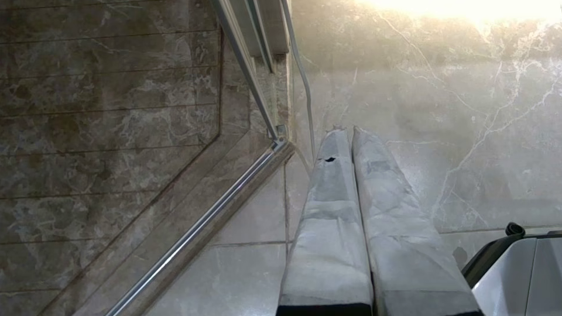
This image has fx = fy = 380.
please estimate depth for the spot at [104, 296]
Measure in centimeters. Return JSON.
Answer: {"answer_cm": 63.2}
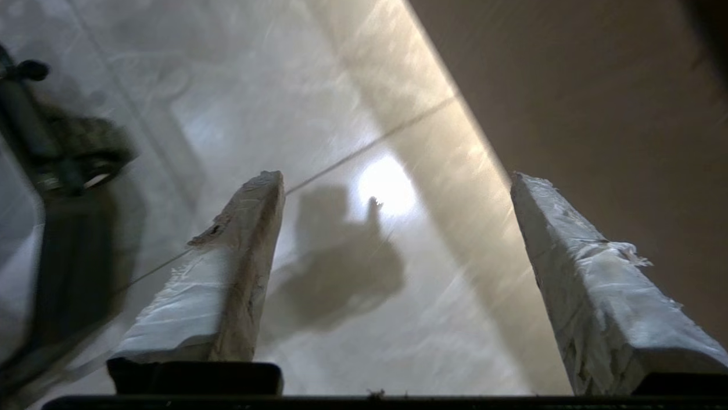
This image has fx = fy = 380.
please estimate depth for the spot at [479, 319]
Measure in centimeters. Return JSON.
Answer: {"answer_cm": 58.1}
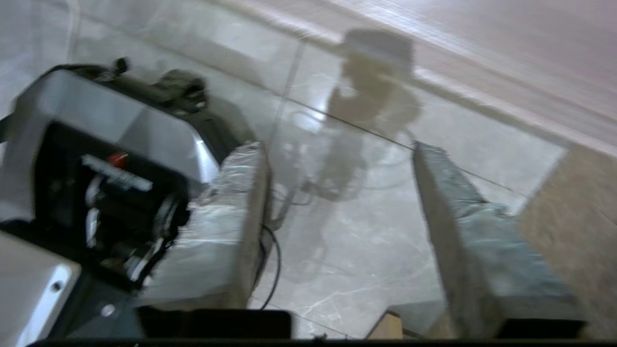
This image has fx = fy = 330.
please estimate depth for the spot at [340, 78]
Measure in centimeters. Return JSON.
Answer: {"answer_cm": 63.9}
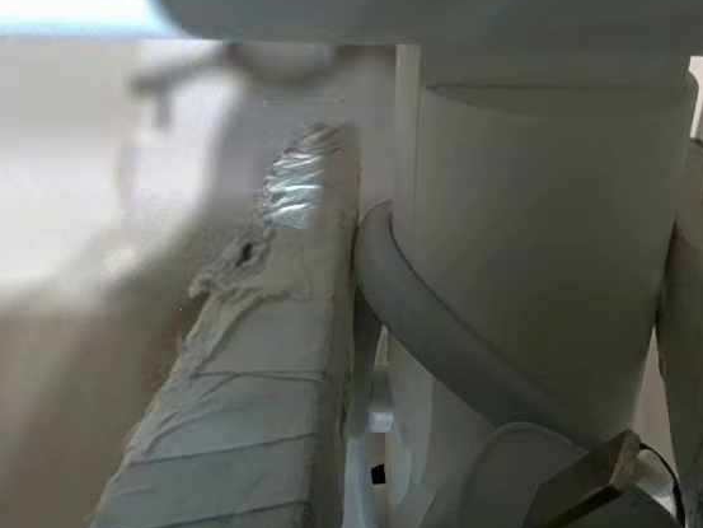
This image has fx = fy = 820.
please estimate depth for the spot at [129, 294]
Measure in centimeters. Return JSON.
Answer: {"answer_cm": 33.1}
